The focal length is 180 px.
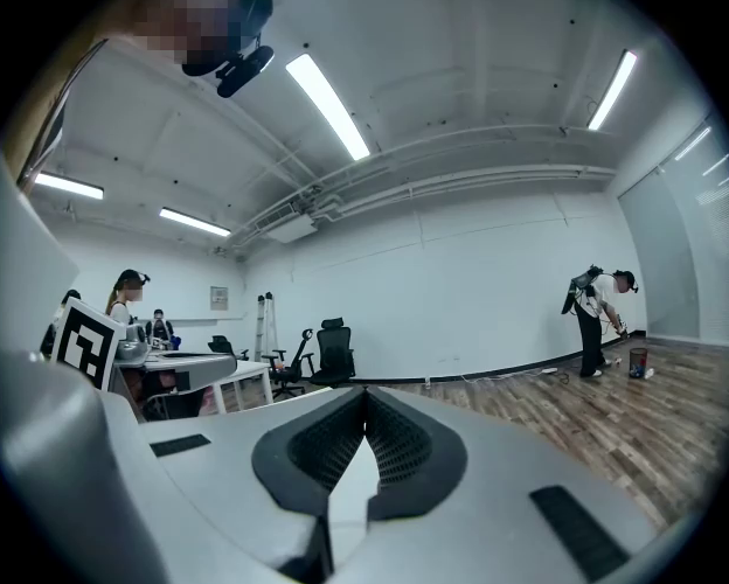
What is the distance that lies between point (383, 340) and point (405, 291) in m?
0.833

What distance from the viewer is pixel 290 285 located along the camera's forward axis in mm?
3418

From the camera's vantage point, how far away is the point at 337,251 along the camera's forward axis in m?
3.112

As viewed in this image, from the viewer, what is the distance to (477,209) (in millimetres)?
2332

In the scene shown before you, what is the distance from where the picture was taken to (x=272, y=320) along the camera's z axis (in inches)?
136.35

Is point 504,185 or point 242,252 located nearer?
point 504,185

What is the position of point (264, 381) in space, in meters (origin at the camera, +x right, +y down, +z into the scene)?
(-0.964, 0.850, 1.454)

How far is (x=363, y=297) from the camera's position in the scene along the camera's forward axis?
2.849 meters

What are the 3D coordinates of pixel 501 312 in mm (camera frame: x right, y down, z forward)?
(1931, 274, 2100)

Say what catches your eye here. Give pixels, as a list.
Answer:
- person [595,319]

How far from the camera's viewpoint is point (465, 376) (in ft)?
7.177

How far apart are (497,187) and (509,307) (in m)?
1.933

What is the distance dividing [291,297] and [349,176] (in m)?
2.420

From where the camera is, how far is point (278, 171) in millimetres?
2099

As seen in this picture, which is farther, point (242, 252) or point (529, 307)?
point (242, 252)

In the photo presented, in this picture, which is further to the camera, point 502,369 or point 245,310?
point 245,310

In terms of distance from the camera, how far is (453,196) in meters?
2.480

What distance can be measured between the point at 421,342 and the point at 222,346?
3.338m
